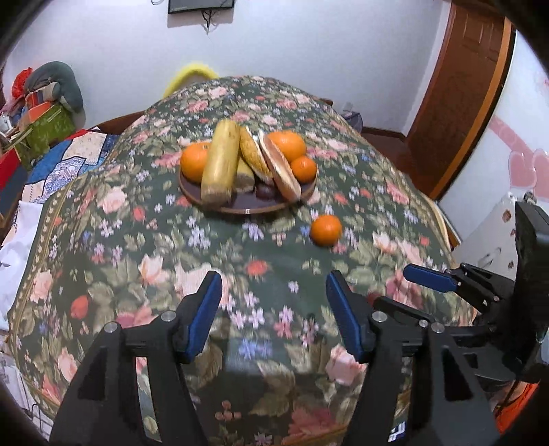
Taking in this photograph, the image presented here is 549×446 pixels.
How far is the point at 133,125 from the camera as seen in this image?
480 millimetres

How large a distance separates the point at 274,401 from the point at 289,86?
0.770m

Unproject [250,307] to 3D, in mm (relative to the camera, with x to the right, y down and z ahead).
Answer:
(-21, 73, 169)

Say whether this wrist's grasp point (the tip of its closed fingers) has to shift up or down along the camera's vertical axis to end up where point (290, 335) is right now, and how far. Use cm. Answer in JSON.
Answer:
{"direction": "down", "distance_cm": 5.8}

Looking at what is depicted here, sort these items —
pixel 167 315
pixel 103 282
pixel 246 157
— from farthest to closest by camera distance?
1. pixel 246 157
2. pixel 103 282
3. pixel 167 315

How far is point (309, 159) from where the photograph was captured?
0.881ft

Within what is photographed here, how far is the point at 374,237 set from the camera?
9.58 inches

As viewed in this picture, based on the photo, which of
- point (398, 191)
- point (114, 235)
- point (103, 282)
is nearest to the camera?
point (103, 282)

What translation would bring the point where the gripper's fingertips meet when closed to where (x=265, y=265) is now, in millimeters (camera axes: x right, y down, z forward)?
(-9, 8, 72)

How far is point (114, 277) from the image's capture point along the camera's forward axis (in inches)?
6.05

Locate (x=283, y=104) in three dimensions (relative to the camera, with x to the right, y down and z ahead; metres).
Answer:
(0.024, -0.326, 0.526)

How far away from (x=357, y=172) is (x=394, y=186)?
0.085 m

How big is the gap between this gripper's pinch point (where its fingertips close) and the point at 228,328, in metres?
0.067

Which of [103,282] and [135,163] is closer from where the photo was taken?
[103,282]

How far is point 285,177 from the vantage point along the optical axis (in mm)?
219

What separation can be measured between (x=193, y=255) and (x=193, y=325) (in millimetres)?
138

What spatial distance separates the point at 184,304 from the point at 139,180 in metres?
0.243

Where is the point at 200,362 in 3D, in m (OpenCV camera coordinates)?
(-0.057, 0.108, 0.127)

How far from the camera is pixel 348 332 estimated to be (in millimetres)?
74

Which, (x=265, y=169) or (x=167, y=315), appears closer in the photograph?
(x=167, y=315)

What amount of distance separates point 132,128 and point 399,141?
2.451 m

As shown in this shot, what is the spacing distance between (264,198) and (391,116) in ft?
7.220

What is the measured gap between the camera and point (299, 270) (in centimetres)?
20.2

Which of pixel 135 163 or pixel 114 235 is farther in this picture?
pixel 135 163

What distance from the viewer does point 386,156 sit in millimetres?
1647

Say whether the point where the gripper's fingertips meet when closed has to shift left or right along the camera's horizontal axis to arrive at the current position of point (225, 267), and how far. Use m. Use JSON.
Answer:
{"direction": "left", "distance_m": 0.048}

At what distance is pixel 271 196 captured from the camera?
0.836 ft
